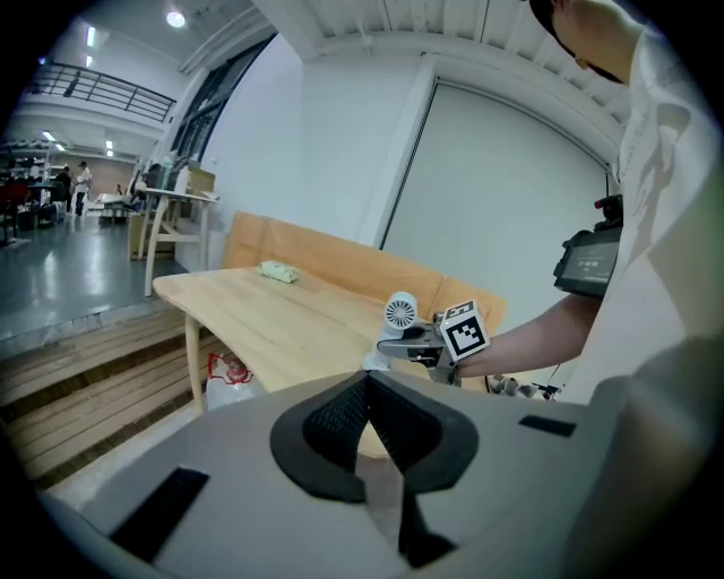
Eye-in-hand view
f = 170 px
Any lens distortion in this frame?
Yes, strong fisheye with dark corners.
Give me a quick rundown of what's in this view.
A light wooden table sits against a white wall, with a small white device with a round grille and a pale green packet on it. A person in a white top stands at the right, next to a second gripper carrying a cube with black-and-white markers. On the left, the room opens to a larger workspace with a glossy floor and people in the background.
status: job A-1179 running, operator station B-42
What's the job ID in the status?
A-1179
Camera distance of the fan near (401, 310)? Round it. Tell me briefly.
It's about 0.30 metres away.
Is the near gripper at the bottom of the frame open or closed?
The fingers look open at the near end, but their tips appear to come together, so I can't say for sure.
